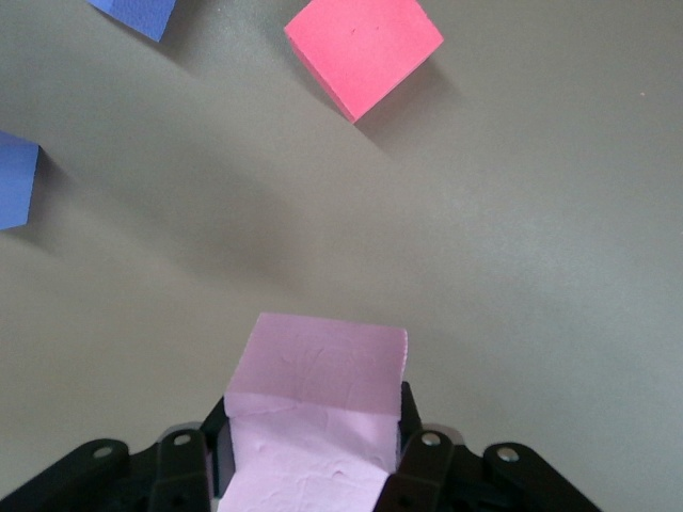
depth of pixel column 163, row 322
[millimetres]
324 millimetres from the camera.
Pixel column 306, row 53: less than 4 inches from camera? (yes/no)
no
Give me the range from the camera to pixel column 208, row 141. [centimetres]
Around 28.5 centimetres.
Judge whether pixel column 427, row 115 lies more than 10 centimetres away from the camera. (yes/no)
yes
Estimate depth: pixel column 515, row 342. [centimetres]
That's 32.9 centimetres.
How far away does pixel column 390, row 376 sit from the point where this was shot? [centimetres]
Around 13.8 centimetres.
